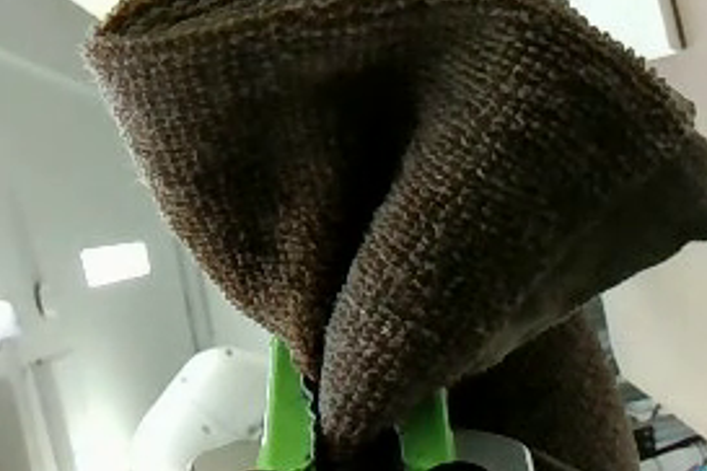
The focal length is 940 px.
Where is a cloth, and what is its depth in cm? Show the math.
Location: (392, 146)
Opposite edges: (280, 333), (661, 83)
Size in pixels = sqrt((661 - 280)**2 + (333 - 83)**2) = 456 px
True size ~ 6.0 cm
Depth = focal length * true size / size in pixels = 940 * 6.0 / 456 = 12.4 cm
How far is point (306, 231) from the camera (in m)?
0.122
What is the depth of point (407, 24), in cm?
11.3
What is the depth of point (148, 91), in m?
0.116
